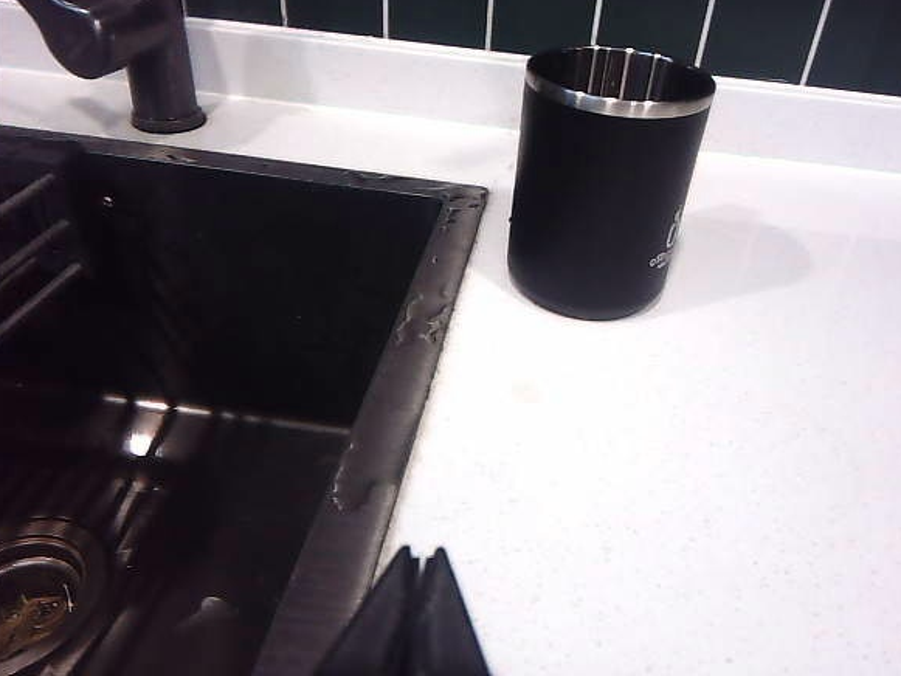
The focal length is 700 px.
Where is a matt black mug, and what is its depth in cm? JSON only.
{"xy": [610, 186], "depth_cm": 30.3}
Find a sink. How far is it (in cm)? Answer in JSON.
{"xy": [269, 287], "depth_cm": 48.0}
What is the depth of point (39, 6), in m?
0.40
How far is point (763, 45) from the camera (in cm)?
50.5
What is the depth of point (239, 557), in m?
0.45
